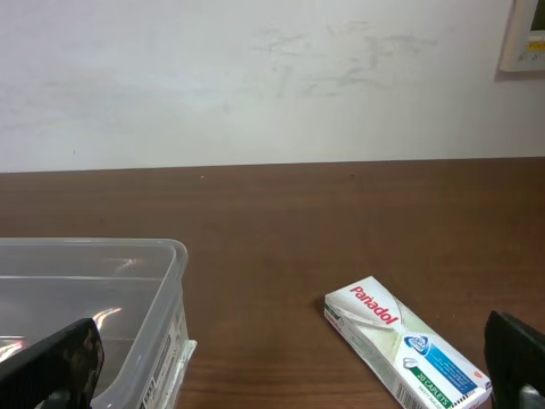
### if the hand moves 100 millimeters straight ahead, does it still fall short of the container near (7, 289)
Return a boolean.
true

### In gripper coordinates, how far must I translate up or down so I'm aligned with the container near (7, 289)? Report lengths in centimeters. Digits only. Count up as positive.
-11.3

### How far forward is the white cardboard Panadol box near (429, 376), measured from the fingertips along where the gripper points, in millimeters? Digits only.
98

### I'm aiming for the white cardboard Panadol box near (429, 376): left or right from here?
right

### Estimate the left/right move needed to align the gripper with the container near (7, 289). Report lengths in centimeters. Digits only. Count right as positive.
-21.8

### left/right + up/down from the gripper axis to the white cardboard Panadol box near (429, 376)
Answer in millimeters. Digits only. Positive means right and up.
(98, -129)

